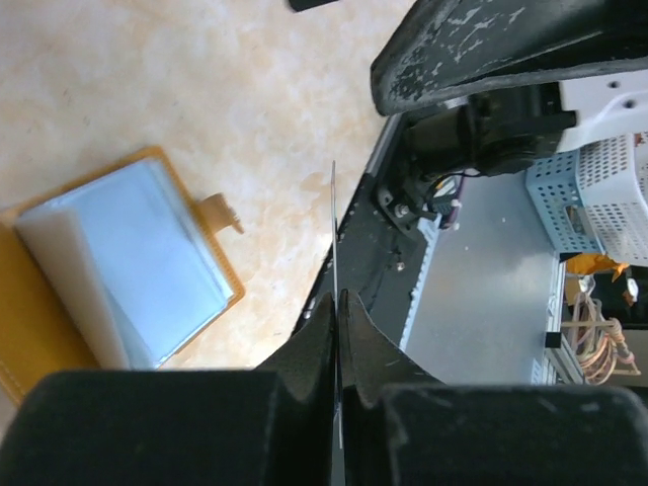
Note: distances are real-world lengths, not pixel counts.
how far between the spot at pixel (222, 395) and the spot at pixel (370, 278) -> 35.6 centimetres
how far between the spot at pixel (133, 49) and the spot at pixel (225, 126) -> 6.8 centimetres
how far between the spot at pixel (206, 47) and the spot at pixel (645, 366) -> 516.6 centimetres
